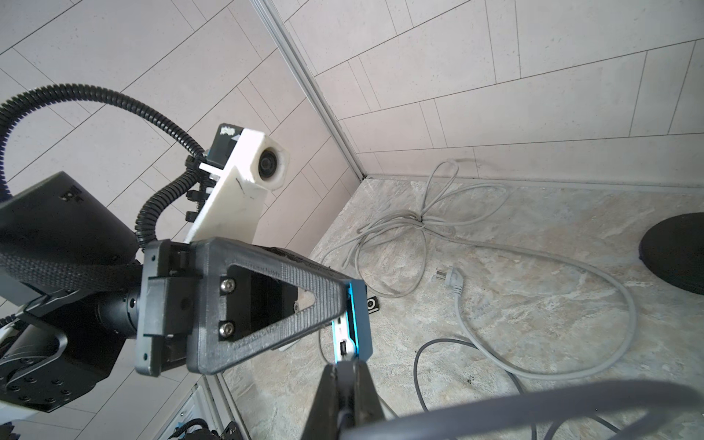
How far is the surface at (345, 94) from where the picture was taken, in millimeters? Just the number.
667
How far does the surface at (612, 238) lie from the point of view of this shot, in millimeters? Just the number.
382
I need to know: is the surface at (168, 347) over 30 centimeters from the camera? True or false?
False.
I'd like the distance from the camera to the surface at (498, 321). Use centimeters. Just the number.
40
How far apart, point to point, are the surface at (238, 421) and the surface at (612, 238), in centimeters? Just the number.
77
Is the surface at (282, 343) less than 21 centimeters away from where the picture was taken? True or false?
True.
